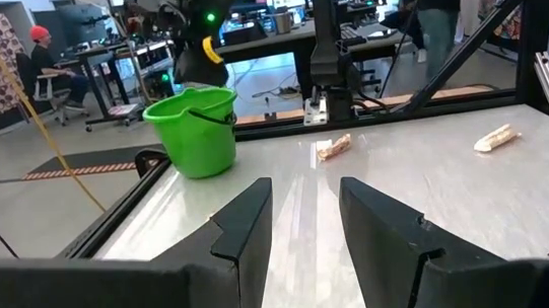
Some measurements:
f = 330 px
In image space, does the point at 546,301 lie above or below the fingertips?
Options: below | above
below
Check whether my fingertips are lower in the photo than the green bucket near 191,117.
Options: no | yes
yes
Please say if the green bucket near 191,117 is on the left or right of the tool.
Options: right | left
left
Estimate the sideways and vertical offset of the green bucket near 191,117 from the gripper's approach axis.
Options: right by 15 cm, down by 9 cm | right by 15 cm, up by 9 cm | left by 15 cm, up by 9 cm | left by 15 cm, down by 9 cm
left by 15 cm, down by 9 cm
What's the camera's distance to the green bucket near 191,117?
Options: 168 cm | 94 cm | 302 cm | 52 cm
52 cm
